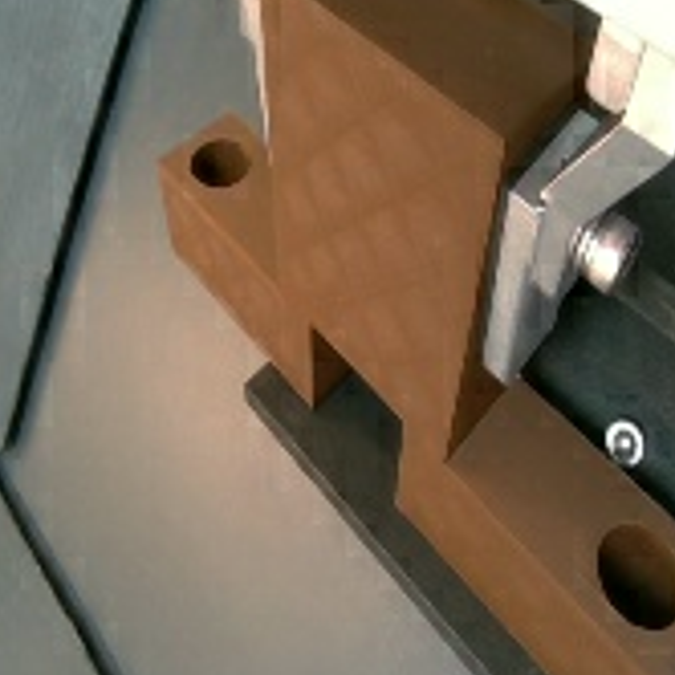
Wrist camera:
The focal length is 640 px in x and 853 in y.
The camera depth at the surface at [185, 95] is 0.272 m.
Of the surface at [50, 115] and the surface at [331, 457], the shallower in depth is the surface at [331, 457].
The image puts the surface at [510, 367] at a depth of 0.127 m.
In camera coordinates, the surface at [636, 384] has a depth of 0.166 m.
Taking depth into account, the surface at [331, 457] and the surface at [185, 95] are 0.147 m apart.
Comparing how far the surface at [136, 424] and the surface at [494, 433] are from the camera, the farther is the surface at [136, 424].
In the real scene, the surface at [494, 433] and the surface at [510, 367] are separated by 0.030 m, point to point.
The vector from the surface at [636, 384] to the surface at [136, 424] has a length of 0.210 m.
